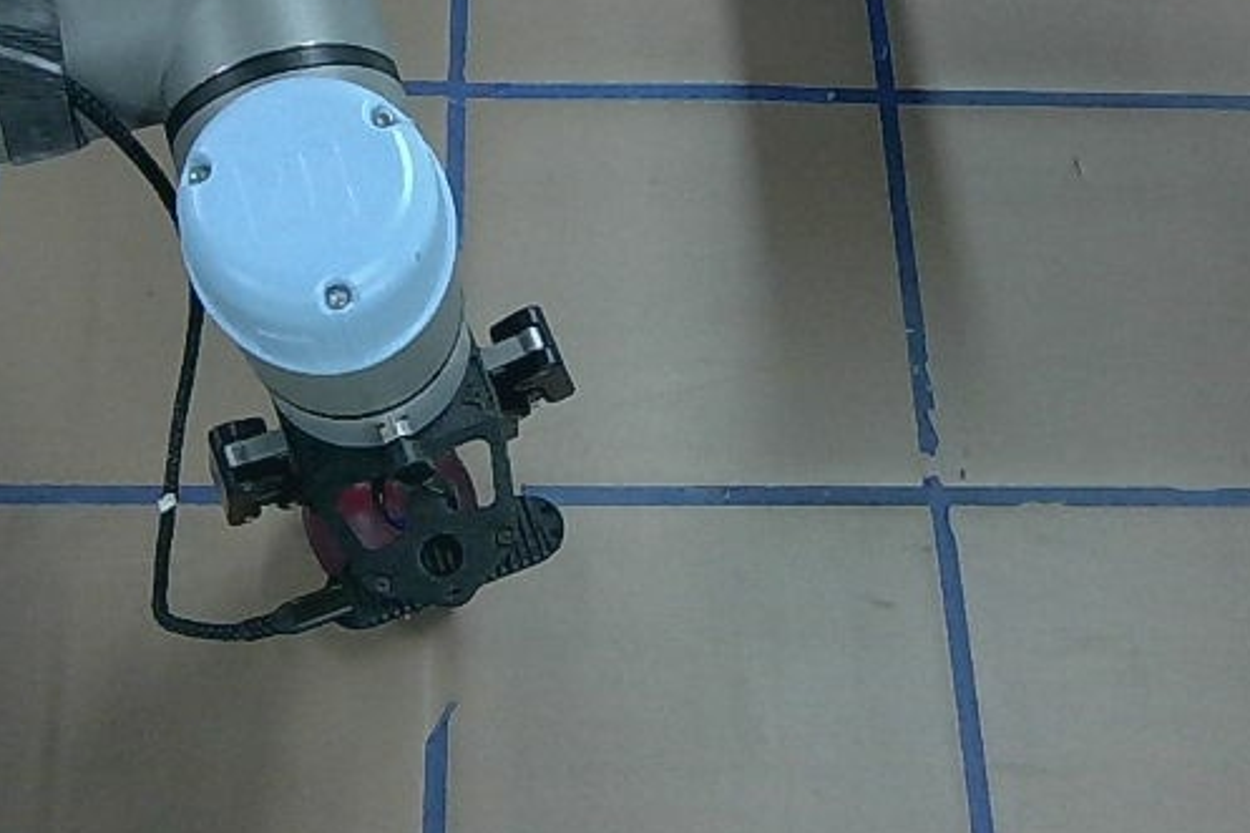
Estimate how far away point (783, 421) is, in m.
0.879
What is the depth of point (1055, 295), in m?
0.924
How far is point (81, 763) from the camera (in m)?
0.781
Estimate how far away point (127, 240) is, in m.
0.913
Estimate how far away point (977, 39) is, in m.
1.002
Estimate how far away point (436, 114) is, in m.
0.962
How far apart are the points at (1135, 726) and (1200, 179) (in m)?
0.314
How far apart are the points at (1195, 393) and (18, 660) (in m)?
0.593
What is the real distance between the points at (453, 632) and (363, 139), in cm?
38.8
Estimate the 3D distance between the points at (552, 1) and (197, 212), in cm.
53.8
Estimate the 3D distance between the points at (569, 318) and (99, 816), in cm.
32.4
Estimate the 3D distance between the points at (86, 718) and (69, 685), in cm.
1.8
